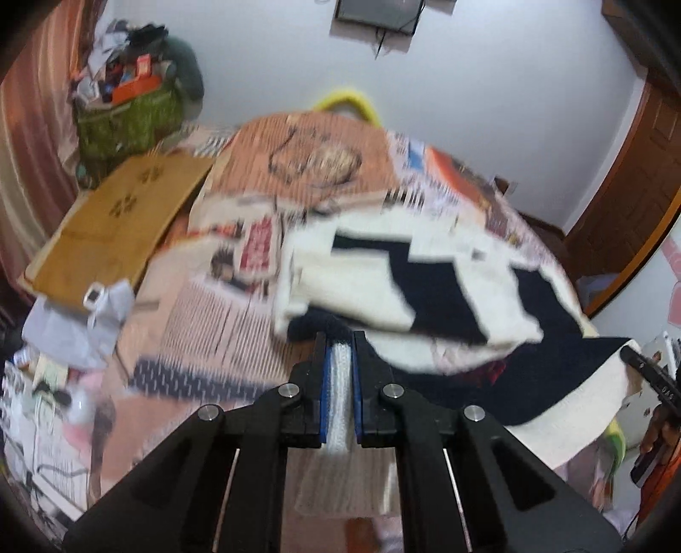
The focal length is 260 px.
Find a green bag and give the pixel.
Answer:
[128, 115]

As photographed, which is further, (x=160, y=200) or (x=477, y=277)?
(x=160, y=200)

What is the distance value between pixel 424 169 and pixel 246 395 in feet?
2.174

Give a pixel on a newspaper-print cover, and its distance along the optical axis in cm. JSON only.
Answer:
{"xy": [204, 323], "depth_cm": 25.0}

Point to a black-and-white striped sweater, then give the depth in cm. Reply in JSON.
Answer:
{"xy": [426, 289], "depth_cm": 28.9}

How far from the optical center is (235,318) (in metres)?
0.265

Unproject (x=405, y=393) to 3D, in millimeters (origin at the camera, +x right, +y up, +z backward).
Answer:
(20, -37, -73)

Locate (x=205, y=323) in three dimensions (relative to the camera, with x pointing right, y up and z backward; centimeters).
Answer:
(-14.5, -5.3, -25.0)

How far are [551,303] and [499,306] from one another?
114mm

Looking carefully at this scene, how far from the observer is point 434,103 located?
1.178 meters

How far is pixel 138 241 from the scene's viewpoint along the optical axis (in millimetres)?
384

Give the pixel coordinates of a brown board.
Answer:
(115, 221)

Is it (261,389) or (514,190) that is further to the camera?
(514,190)

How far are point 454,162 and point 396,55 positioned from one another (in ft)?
2.799

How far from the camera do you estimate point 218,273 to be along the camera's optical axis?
29.2 cm

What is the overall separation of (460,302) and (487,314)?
0.137ft

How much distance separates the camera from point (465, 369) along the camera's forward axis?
235 mm

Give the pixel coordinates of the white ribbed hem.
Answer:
(339,383)

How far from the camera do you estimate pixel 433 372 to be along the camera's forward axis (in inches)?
8.96

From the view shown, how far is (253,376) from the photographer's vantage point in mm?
228

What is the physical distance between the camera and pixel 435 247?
1.130 ft

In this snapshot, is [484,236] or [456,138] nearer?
[484,236]
